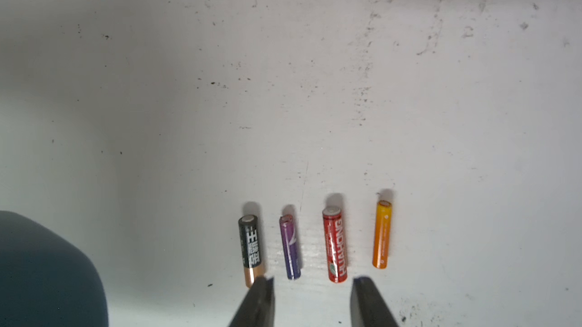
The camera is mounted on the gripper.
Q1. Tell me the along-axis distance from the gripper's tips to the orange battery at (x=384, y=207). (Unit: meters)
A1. 0.095 meters forward.

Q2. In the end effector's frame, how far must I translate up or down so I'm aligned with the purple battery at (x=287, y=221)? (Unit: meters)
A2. It's 0.068 meters down.

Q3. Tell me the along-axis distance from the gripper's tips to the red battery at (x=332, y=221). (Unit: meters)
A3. 0.093 meters forward.

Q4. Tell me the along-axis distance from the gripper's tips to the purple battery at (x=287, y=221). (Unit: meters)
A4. 0.101 meters forward.

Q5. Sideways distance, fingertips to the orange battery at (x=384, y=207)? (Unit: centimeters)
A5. Just about 5.1 centimeters to the right.

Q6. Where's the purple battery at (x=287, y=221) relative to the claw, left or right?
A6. Left, as far as I can tell.

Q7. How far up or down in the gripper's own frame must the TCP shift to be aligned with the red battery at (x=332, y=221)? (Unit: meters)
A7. Move the gripper 0.060 meters down.

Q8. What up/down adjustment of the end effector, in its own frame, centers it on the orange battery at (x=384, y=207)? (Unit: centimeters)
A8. You'd move 5.1 centimeters down.

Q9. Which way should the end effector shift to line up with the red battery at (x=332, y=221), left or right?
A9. Right, that's it.

